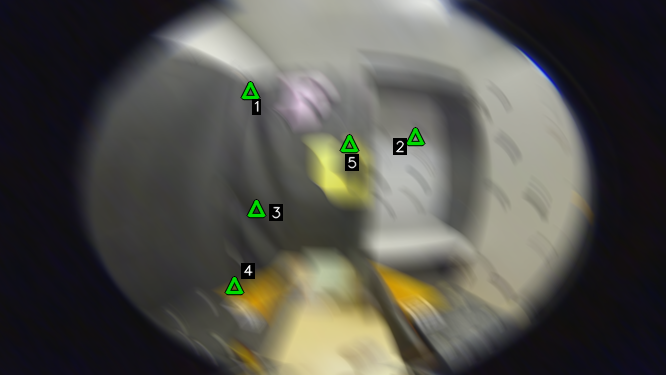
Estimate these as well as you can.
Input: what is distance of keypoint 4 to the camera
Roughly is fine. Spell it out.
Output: seven hundred seventy-seven millimetres
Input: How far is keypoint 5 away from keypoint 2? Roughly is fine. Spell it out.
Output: three hundred fifty-one millimetres
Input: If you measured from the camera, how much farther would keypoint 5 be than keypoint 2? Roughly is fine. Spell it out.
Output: two hundred twenty-three millimetres
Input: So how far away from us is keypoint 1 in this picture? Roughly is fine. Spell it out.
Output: eight hundred sixty-nine millimetres
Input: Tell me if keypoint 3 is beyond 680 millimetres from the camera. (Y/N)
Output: Y
